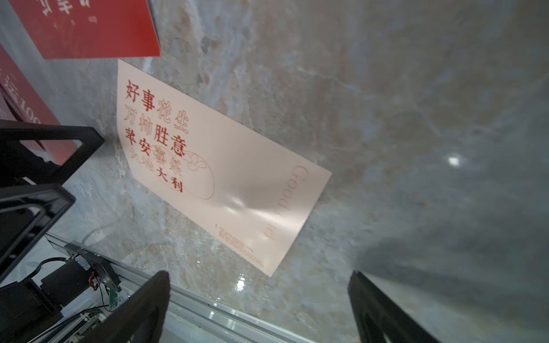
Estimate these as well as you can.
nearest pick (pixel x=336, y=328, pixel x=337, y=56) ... pixel x=337, y=56
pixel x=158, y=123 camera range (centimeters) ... 13.0
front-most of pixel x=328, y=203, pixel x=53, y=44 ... pixel x=328, y=203
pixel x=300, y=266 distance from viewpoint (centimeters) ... 12.4
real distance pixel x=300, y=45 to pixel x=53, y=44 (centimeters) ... 19.6
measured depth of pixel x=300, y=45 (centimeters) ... 7.5
